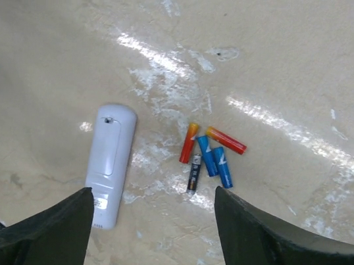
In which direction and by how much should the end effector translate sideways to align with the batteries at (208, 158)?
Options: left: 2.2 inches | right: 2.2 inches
right: 2.2 inches
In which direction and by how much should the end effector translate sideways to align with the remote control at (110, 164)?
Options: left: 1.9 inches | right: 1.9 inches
left: 1.9 inches
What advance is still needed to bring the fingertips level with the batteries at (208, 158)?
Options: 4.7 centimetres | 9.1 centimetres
9.1 centimetres
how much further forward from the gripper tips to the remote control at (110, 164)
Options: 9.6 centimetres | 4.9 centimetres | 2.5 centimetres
9.6 centimetres
